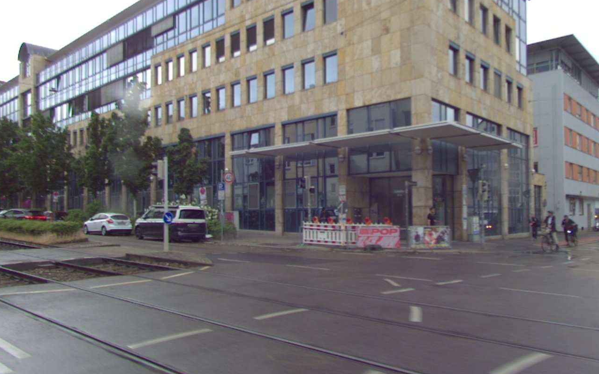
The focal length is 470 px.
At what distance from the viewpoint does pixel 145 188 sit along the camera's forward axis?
33.9 meters

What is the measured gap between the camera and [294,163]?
27729 millimetres

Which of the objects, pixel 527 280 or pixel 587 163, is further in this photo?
pixel 587 163

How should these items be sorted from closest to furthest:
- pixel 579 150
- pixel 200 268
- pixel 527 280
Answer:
pixel 527 280
pixel 200 268
pixel 579 150

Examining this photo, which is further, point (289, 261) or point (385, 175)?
point (385, 175)

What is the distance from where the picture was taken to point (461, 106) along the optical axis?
2508 centimetres

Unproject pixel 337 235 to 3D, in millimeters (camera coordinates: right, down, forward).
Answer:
(2058, 2554, 25328)

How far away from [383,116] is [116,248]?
13.9m

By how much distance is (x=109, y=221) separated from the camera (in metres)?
30.2

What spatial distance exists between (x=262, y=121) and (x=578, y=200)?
34048 millimetres

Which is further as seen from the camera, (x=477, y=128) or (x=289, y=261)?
(x=477, y=128)

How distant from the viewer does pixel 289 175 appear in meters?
28.1

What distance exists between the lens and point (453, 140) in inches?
945

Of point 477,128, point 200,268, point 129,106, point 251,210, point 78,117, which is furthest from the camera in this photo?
point 78,117

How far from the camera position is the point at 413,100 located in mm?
22309

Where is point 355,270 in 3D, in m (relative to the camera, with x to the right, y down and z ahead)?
(1.35, 1.93, 11.05)

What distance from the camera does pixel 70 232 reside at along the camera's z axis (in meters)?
21.9

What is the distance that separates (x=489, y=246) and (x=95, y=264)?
16.2 metres

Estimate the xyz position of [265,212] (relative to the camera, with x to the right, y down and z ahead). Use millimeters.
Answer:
(-2118, 1522, 29253)

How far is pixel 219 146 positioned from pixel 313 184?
951 centimetres

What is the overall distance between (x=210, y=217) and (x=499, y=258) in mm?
17246

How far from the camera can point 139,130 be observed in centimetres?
3387

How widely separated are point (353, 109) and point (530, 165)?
16.6 metres
